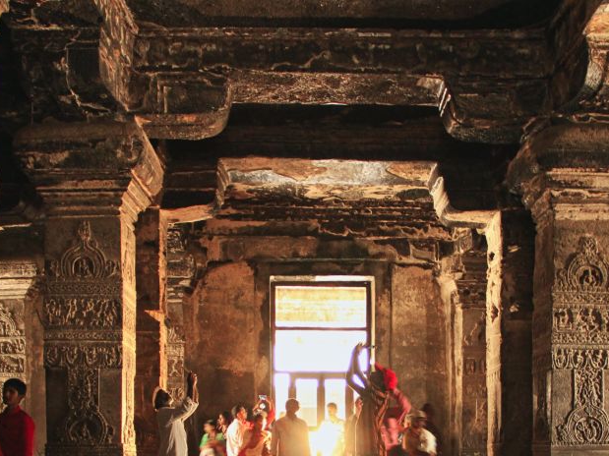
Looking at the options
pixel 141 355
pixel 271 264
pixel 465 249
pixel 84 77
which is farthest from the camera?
pixel 271 264

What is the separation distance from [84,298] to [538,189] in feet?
10.4

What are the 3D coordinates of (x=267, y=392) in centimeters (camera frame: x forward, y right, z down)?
(1490, -50, 220)

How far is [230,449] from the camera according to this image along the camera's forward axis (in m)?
12.5

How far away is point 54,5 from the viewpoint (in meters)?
6.52

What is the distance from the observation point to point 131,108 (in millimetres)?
7572

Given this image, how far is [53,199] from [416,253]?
7837mm

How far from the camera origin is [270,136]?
9964 millimetres

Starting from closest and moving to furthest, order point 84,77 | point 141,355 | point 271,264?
point 84,77, point 141,355, point 271,264

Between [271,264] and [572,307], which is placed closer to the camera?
[572,307]

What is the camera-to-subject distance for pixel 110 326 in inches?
292

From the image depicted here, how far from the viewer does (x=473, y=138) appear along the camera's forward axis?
789 cm

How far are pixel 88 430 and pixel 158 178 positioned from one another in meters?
1.96

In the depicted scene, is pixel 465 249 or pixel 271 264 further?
pixel 271 264

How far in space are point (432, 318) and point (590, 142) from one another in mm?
8098

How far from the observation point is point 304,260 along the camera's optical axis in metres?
14.8

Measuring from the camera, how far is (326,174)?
35.6ft

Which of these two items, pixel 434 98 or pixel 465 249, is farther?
pixel 465 249

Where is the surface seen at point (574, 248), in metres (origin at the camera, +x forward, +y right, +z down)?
(7.43, 1.80, 0.13)

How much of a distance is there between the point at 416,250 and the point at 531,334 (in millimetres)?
6035

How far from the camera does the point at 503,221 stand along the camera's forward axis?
9.14 meters

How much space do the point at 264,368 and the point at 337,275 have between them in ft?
5.22

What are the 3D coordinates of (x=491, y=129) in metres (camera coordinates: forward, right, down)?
(7.74, 1.30, -0.69)
